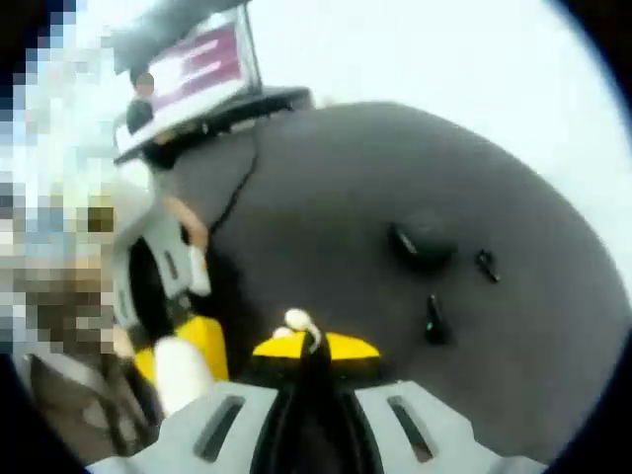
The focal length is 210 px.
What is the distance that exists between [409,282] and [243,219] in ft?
0.56

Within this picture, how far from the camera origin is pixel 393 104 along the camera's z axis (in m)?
0.53

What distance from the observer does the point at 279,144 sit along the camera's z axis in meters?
0.35

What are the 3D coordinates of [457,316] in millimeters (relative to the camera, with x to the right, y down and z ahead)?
(101, 56, 118)

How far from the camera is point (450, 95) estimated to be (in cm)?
37.8

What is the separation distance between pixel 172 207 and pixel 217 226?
0.08 m

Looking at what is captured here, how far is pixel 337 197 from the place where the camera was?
22.0 centimetres

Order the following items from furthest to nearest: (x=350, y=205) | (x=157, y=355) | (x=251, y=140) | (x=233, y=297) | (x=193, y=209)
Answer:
(x=251, y=140) > (x=193, y=209) > (x=350, y=205) > (x=233, y=297) > (x=157, y=355)

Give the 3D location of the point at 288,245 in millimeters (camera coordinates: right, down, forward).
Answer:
(-25, 6, 181)

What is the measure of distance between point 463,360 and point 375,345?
0.214 feet

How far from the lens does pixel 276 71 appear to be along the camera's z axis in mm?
1257

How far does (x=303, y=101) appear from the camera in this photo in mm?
1108

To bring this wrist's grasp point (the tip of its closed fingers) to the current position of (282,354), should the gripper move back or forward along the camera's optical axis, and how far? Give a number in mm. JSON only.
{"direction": "back", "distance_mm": 45}

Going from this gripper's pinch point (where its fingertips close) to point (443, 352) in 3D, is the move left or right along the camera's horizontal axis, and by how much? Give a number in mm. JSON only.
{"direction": "right", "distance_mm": 72}

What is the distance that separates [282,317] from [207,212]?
0.17 metres

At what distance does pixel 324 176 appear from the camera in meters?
0.25

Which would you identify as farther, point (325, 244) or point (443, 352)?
point (325, 244)

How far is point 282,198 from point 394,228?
0.419 ft

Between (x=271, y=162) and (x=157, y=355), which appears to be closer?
(x=157, y=355)

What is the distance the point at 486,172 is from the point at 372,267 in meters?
0.27

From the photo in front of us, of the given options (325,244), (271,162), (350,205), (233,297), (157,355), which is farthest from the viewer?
(271,162)

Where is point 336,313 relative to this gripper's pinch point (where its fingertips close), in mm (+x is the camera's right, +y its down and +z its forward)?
(1, -4, 7)

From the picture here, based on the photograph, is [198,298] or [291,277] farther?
[291,277]

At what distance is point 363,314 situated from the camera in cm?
13.2

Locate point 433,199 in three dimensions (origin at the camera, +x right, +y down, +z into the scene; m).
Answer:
(0.127, -0.042, 0.202)

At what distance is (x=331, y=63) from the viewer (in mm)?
726

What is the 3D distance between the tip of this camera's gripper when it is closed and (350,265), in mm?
50
